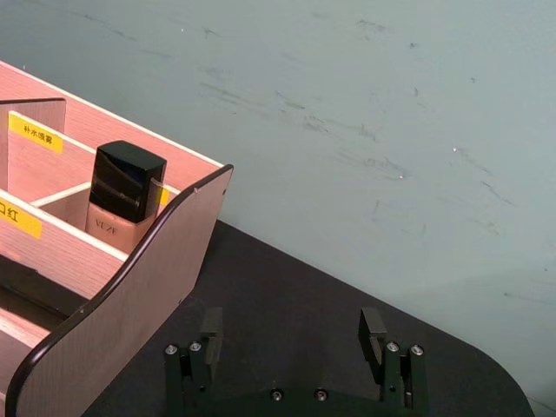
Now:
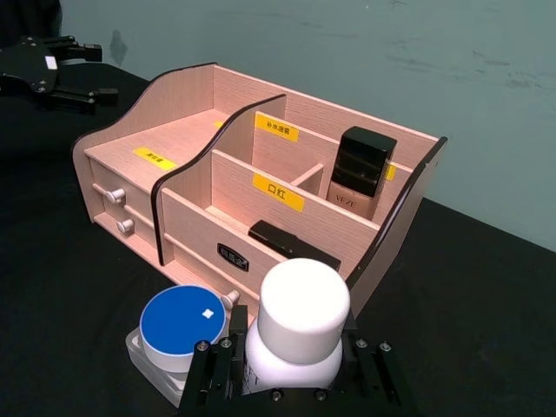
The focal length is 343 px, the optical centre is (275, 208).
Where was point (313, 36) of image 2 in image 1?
[126, 48]
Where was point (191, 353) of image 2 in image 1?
out of view
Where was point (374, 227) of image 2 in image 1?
[122, 258]
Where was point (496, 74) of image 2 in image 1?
[295, 115]
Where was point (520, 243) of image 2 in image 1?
[317, 274]
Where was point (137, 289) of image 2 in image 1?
out of view
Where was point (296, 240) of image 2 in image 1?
[34, 275]
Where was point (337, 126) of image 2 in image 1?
hidden
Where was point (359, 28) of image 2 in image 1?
[174, 49]
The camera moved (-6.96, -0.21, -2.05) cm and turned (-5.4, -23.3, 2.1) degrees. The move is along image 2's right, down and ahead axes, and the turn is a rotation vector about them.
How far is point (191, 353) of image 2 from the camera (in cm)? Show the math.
Match in image 1: out of view, so can't triangulate
Depth by eye: about 20.1 cm
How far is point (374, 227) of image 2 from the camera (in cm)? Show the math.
Match in image 1: (122, 258)
Lens distortion: small
Without the rotation = (122, 258) rotated by (5.4, 23.3, -2.1) degrees = (272, 225)
Parallax in x = 272 - 374 = -102 px
Pixels from centre = 272 - 275 = -3 px
Depth = (focal length * move right - pixels from centre * move ahead) / parallax = (343 * (-6.96) - (-3) * (-2.05)) / (-102) = (-2387.28 - 6.15) / (-102) = -2393.43 / (-102) = 23.5 cm
